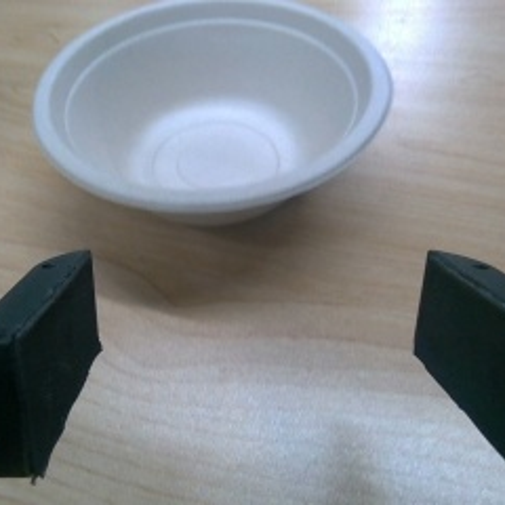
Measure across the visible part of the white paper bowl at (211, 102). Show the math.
Physical size ≈ 12.8 cm
Edge pixels: (34, 112), (386, 112)
Apparent size = 386 - 34 = 352 px
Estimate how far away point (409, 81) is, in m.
0.236
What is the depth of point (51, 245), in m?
0.188
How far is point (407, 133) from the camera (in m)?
0.213
